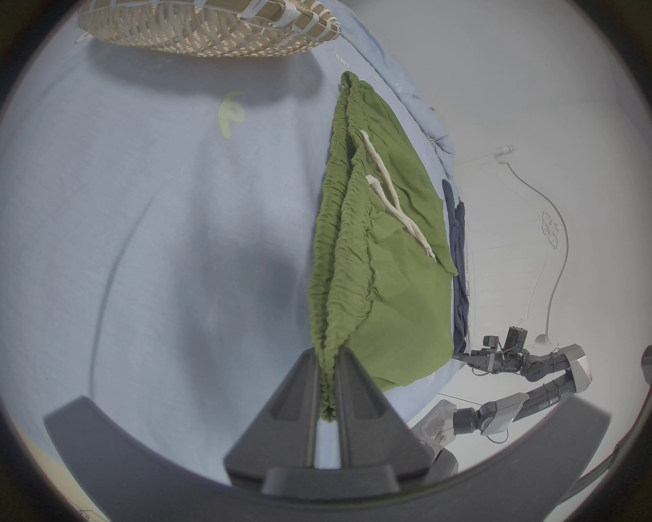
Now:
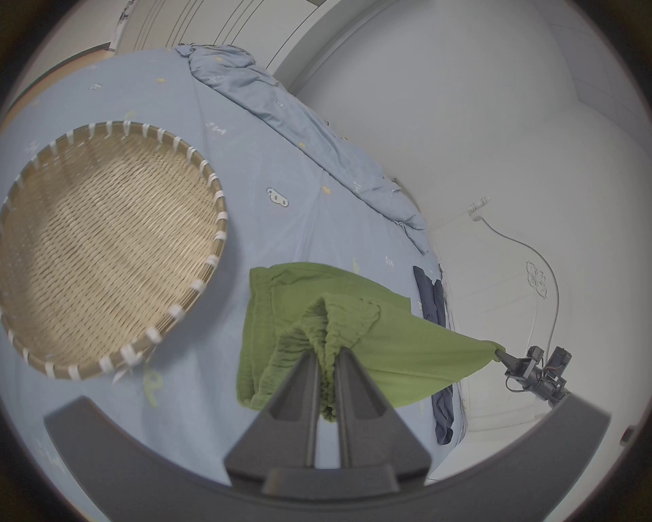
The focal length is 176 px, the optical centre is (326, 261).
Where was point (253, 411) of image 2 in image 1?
[340, 197]
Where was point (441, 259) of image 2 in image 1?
[461, 193]
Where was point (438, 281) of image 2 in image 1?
[461, 204]
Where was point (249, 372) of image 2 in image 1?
[343, 147]
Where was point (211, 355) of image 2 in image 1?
[304, 121]
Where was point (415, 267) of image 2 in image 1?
[444, 180]
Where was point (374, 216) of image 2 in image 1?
[412, 120]
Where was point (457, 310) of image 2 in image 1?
[471, 241]
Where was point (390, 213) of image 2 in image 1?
[425, 124]
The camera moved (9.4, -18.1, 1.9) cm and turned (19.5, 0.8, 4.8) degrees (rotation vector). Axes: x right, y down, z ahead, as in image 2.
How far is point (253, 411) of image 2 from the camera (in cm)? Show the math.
In image 1: (340, 197)
Lens distortion: too large to triangulate
Estimated depth ≈ 15.8 cm
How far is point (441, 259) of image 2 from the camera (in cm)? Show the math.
In image 1: (461, 193)
Lens distortion: too large to triangulate
Estimated depth ≈ 112.2 cm
